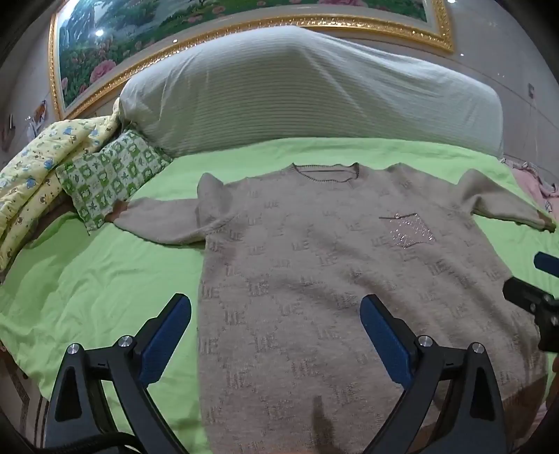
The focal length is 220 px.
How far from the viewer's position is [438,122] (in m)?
0.420

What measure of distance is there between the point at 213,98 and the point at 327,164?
1.380ft

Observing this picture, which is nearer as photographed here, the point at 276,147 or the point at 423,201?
the point at 423,201

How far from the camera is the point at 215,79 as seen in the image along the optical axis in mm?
522

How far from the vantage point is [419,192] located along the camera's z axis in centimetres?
35.7

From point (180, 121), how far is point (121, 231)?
0.441m

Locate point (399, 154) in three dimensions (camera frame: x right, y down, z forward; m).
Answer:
(0.328, -0.220, 0.478)

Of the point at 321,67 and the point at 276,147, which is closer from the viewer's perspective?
the point at 321,67

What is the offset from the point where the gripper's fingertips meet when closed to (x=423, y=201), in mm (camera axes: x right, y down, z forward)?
(280, -103, 207)

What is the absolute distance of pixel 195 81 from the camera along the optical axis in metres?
0.537

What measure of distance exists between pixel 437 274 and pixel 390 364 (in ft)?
0.757

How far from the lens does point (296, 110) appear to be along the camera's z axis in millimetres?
542

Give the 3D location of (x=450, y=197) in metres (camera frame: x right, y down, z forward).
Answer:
(0.341, -0.078, 0.318)

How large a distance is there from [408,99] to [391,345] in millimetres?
612

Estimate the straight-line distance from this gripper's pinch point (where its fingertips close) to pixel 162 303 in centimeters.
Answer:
28.6

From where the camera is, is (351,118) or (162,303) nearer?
(162,303)

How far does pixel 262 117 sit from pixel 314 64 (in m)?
0.232

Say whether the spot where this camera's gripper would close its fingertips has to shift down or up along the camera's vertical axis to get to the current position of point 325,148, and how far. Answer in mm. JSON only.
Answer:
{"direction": "up", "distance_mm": 278}

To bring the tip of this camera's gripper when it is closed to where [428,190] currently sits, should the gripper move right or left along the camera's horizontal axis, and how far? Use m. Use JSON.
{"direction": "right", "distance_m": 0.307}

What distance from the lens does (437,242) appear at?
264mm

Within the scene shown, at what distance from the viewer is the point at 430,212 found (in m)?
0.315

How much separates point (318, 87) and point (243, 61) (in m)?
0.231

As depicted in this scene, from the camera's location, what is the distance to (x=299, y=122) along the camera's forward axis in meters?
0.564

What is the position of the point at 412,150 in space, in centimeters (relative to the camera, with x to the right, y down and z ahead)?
(37.2, -23.6, 47.0)

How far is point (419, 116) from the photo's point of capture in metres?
0.428
